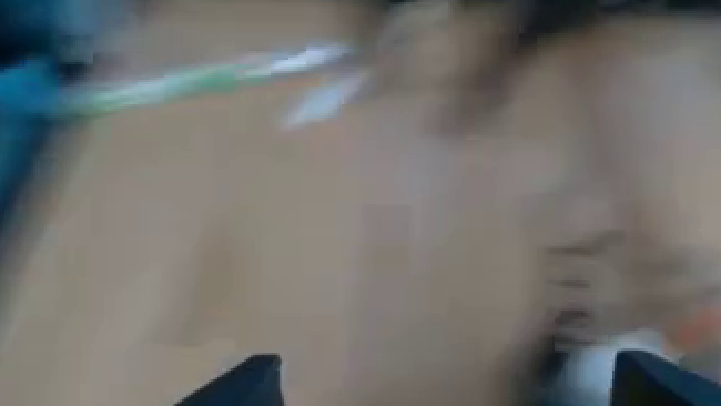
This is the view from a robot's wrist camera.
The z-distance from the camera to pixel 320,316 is 39.8 cm.
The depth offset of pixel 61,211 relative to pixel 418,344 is 6.0 cm.
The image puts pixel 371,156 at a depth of 48.3 cm.
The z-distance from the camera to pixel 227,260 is 42.2 cm.
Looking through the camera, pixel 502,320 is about 39.8 cm away.
